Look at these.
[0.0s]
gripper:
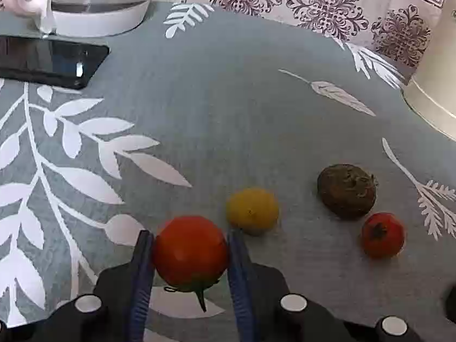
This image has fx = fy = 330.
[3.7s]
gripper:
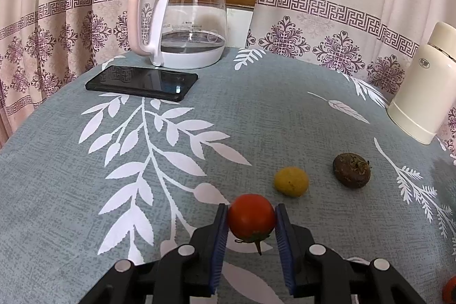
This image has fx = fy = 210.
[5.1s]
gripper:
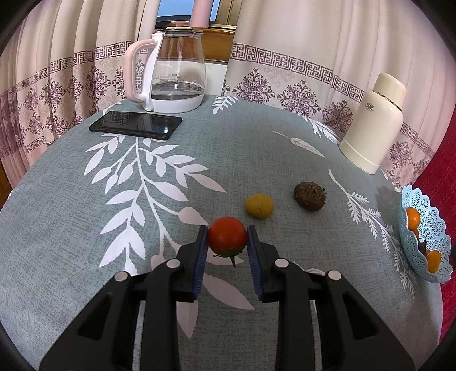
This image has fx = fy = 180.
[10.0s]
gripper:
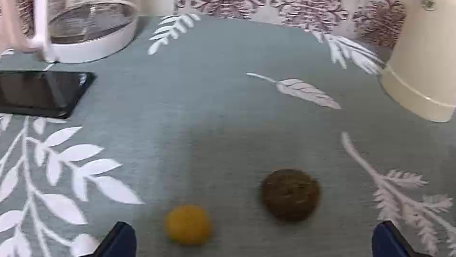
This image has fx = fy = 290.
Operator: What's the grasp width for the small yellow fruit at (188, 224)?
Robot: 1.2 inches.
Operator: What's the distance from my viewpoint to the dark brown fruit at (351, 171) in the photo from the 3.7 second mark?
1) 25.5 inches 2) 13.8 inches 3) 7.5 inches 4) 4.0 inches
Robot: 3
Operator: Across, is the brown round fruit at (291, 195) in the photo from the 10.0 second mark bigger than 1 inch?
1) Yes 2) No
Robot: 1
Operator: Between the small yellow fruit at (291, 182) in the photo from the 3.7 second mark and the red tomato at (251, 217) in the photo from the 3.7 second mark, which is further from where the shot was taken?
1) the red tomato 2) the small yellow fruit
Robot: 2
